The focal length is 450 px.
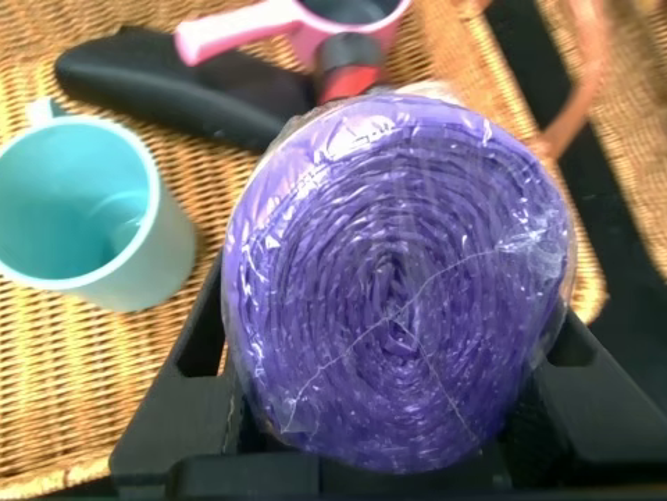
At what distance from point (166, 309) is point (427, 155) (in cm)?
23.8

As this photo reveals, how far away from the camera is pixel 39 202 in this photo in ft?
0.73

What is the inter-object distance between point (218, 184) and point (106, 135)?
9.9 cm

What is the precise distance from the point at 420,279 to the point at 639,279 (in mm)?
300

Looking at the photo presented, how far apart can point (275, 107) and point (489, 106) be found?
0.434 ft

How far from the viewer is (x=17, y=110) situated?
0.31 meters

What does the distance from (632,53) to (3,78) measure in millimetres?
433

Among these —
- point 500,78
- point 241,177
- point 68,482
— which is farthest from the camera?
point 241,177

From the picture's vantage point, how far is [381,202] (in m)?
0.07

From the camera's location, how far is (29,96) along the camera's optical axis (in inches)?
12.19

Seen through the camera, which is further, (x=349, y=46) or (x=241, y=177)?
(x=241, y=177)

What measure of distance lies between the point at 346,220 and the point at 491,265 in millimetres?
26

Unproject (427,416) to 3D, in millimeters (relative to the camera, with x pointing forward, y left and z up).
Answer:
(79, -17, -29)

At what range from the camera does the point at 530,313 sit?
7.8 cm

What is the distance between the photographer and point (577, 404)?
2.92 inches

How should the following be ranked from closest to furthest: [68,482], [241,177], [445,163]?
[445,163] < [68,482] < [241,177]

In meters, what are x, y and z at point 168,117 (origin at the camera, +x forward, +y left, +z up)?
(0.283, 0.104, 0.084)

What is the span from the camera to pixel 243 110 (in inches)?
10.86

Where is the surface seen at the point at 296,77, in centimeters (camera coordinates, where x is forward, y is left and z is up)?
(29.9, 2.4, 11.6)

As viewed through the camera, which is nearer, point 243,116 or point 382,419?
point 382,419

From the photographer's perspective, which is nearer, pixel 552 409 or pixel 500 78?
pixel 552 409

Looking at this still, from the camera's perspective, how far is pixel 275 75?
0.29 meters

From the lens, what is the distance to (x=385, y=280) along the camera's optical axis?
0.07 m
